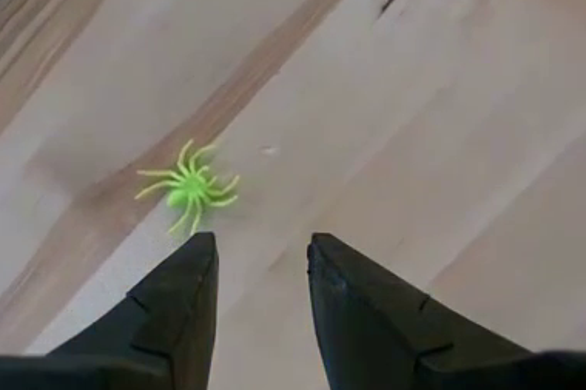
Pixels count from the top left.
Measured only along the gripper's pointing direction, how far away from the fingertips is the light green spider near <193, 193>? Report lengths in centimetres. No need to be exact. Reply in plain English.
Along the tool axis, the light green spider near <193, 193> sits beyond the tool tip by 6cm.
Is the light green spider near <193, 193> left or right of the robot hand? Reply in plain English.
The light green spider near <193, 193> lies to the gripper's left.
